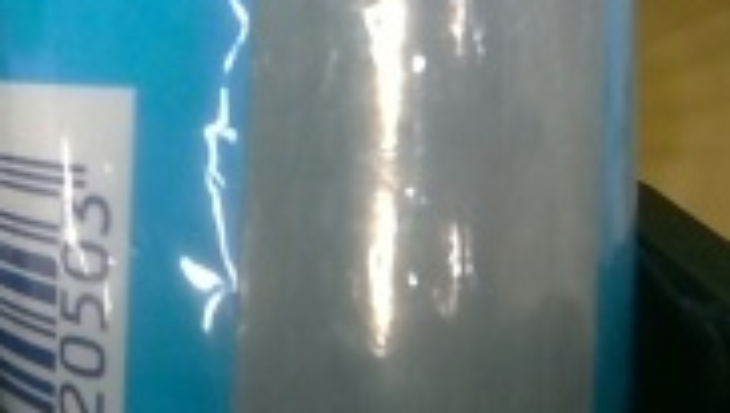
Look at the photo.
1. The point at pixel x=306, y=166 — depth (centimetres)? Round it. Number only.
7
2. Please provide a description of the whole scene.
A glossy package with a broad grey section between blue areas fills most of the view, and bright reflections run down its clear wrapping. Part of a barcode with printed digits appears on a pale panel at the left. At the right, a dark object lies below a yellowish-brown surface.
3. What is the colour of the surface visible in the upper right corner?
Yellowish brown
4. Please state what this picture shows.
The picture shows a blurry close-up of a shiny, plastic-wrapped item with blue and grey areas and part of a barcode.
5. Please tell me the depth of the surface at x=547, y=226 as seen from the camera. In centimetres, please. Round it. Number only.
8
